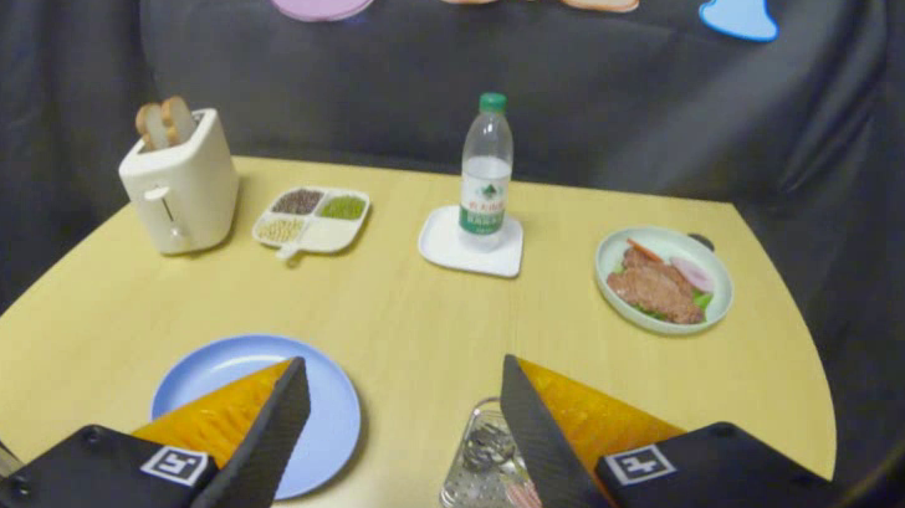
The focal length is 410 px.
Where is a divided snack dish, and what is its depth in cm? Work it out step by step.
Location: (312, 220)
Endpoints: (252, 228), (369, 213)
Size in pixels = sqrt((369 - 252)**2 + (228 - 213)**2) = 118 px
True size ~ 18.0 cm
Distance = focal length * true size / size in pixels = 410 * 18.0 / 118 = 62.5 cm
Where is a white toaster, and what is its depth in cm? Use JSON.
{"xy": [180, 184], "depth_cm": 47.6}
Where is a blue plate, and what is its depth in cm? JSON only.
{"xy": [328, 421], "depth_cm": 31.4}
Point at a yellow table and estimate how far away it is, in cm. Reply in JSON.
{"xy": [422, 329], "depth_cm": 42.7}
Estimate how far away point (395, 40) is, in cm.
65.9
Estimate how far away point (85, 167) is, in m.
0.792
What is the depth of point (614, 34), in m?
0.545
